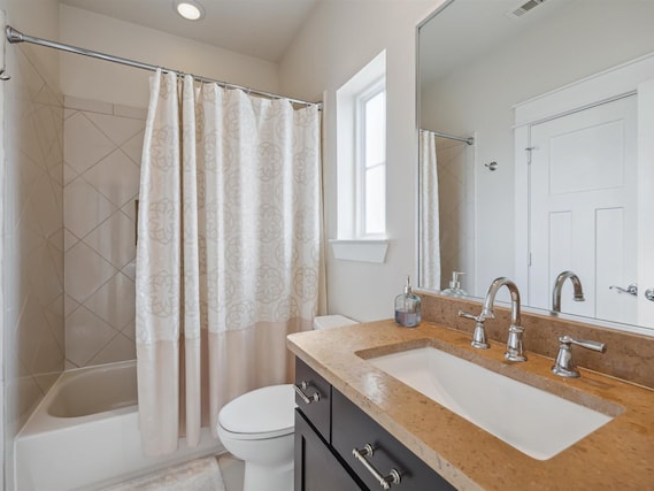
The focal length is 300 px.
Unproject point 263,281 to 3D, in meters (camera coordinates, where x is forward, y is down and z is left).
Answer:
(1.70, 0.20, 0.37)

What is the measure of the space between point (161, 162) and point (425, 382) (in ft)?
4.72

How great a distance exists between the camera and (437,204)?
1.14m

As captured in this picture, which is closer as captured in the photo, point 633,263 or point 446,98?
point 633,263

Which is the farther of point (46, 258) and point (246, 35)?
point (246, 35)

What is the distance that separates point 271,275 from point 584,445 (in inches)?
57.0

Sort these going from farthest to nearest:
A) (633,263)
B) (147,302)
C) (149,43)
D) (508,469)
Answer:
(149,43)
(147,302)
(633,263)
(508,469)

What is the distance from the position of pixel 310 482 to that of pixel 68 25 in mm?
2749

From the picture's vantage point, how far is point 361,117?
172 cm

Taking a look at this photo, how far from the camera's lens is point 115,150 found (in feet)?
6.39

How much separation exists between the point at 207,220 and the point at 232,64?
5.04 ft

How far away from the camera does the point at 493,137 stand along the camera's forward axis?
3.12ft

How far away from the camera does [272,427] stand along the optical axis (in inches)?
45.7

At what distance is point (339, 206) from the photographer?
1.70m

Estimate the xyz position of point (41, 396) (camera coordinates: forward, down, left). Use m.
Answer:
(1.46, 0.77, 1.46)

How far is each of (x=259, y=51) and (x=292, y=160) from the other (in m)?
1.18

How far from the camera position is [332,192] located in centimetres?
175

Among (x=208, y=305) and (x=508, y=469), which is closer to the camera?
(x=508, y=469)

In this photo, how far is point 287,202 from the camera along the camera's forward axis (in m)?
1.72

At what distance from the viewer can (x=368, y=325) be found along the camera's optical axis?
3.43 feet

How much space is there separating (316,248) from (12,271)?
1.38 metres

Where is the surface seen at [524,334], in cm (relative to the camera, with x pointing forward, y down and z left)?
(81, 23, -52)

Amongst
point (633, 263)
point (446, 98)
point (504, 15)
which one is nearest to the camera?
point (633, 263)
